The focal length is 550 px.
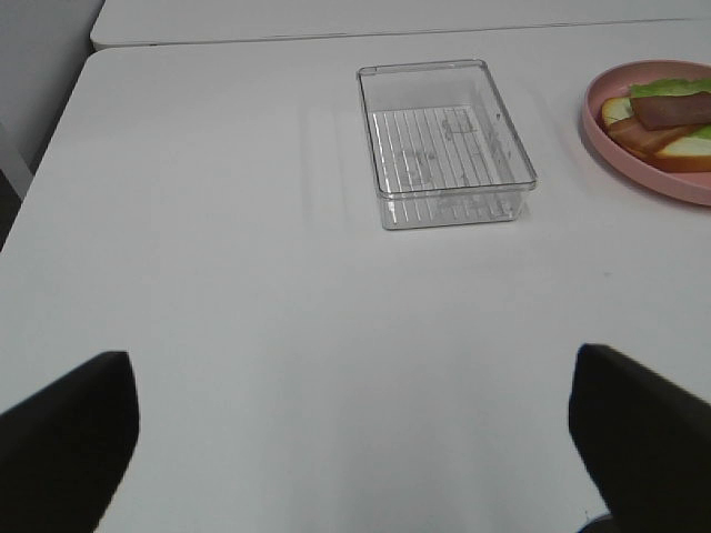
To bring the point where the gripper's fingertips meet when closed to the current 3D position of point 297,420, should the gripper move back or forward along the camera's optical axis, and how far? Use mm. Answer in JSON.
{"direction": "forward", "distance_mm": 245}

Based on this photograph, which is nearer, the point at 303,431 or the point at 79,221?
the point at 303,431

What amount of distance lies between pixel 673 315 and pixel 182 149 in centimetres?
46.0

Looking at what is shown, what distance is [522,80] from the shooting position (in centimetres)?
62.4

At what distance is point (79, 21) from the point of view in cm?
70.0

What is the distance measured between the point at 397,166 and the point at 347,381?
0.235 meters

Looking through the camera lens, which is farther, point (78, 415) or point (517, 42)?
point (517, 42)

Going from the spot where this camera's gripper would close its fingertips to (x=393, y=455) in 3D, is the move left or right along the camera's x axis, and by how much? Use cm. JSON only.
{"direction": "right", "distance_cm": 2.6}

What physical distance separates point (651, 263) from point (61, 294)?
473 millimetres

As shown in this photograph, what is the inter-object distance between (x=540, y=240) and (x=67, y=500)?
0.430 meters

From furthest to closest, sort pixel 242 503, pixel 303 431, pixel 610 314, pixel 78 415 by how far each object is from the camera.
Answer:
pixel 610 314 > pixel 303 431 > pixel 242 503 > pixel 78 415

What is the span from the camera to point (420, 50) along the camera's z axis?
0.671 meters

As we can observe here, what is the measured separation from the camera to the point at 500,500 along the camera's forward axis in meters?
0.330

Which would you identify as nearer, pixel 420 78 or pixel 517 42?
pixel 420 78

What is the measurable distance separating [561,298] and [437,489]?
0.179m

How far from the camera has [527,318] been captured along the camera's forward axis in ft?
1.362

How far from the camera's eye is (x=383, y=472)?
34.2 centimetres

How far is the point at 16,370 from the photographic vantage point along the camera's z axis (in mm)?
395

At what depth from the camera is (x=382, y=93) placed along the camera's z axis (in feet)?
1.917

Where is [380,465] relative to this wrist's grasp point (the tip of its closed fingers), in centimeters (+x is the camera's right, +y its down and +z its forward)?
(1.7, 10.8, 22.4)

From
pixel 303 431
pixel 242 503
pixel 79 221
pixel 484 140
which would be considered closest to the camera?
pixel 242 503

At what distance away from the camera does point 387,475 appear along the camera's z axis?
0.340 metres

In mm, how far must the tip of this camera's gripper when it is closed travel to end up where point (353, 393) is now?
267

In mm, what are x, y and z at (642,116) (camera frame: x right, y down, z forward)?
(273, -119, 523)

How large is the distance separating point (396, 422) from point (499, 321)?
11.3 cm

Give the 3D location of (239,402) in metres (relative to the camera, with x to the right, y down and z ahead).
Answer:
(-0.077, 0.109, 0.375)

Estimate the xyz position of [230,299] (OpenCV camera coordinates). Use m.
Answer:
(-0.097, 0.045, 0.432)
